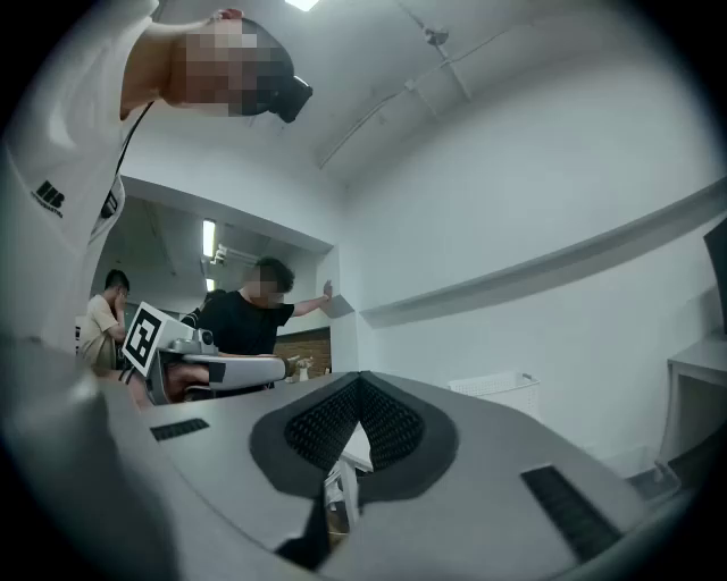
- Is the basket at (496, 389) or is pixel (284, 276) the farther one from the camera?
- pixel (284, 276)
- Check whether the distance from the camera to pixel (410, 209) is below 200 centimetres.
- yes
- which one closer to camera, pixel (291, 319) or pixel (512, 314)?
- pixel (512, 314)
- Depth estimate for pixel (276, 276), please. No need to be exact.
- 95 centimetres
- Compute the depth of pixel (403, 192) in camera coordinates. No need to be exact.
- 137 centimetres
- Say the depth of pixel (336, 211). No need to be exact.
- 184 centimetres
